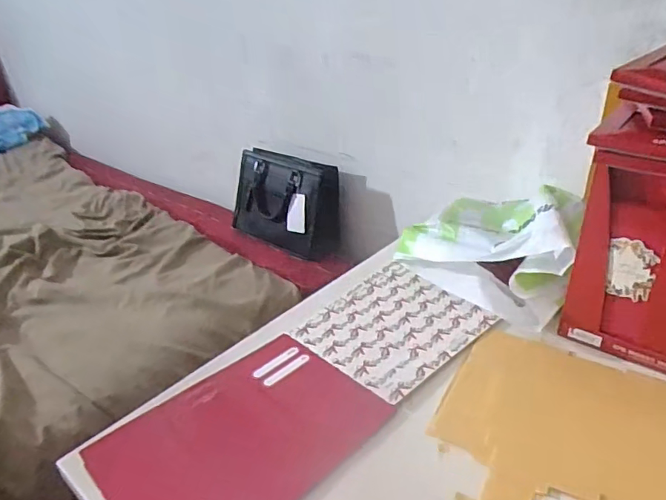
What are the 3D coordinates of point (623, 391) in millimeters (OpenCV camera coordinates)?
(316, 154, 550)

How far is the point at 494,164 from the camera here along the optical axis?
90.0 cm

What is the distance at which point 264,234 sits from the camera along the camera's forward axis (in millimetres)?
1146

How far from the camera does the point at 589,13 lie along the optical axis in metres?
0.725

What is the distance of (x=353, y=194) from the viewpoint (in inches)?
44.01

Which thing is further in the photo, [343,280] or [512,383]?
[343,280]

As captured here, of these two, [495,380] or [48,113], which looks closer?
[495,380]

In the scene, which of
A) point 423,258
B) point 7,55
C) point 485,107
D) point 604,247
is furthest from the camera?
point 7,55

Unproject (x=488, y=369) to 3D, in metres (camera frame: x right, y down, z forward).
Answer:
(0.177, 0.136, 0.576)

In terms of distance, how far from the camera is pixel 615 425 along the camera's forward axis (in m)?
0.505

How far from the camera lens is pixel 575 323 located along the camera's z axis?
614mm

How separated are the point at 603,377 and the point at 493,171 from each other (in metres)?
0.438

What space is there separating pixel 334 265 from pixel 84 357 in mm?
548

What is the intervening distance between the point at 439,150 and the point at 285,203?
34.8 centimetres

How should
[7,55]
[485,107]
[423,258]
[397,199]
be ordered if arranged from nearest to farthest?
[423,258], [485,107], [397,199], [7,55]

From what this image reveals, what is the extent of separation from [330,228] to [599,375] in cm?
65.9

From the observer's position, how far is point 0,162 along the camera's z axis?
1.631 meters

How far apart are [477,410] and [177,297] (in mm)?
580

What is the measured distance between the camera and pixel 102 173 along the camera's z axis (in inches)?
68.49

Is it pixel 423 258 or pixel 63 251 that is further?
pixel 63 251

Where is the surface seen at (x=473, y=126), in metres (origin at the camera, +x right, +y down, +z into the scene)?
(0.253, -0.223, 0.910)

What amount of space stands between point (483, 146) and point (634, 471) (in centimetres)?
58.7

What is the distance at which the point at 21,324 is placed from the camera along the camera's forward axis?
0.913 metres
